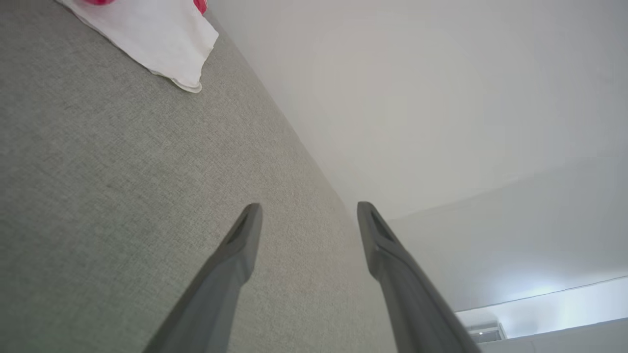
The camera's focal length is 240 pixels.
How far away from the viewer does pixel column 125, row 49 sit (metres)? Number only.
0.174
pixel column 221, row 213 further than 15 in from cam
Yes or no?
No
